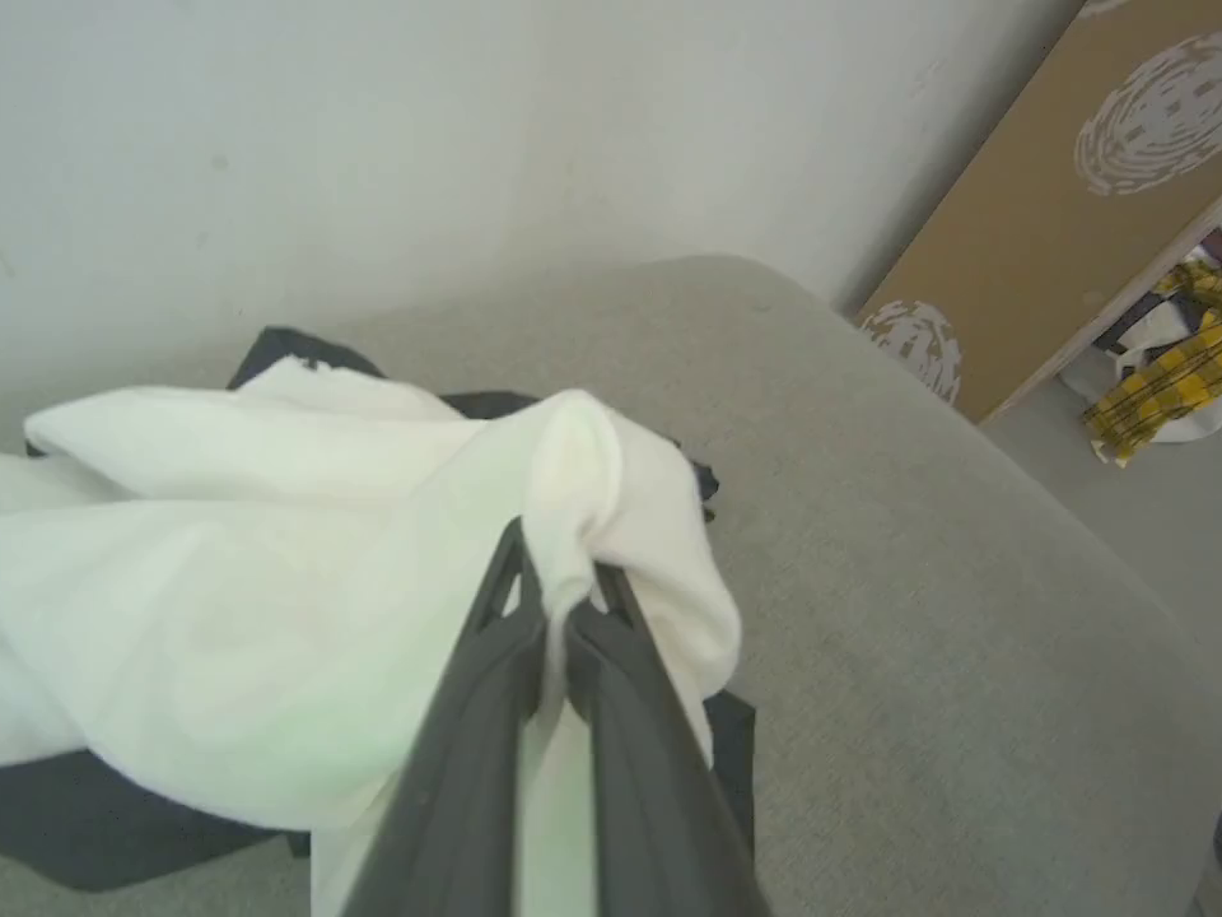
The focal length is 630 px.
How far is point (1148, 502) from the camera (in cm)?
113.4
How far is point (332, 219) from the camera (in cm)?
44.7
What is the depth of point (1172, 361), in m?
1.086
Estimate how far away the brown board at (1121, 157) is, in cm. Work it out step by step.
True size ≈ 24.6 cm
Opposite edges: (1036, 75), (1189, 224)
Size in pixels = √((1189 − 1036)² + (224 − 75)²) = 214 px
Distance from the camera = focal length × true size ÷ size in pixels = 630 × 24.6 ÷ 214 = 72.4 cm
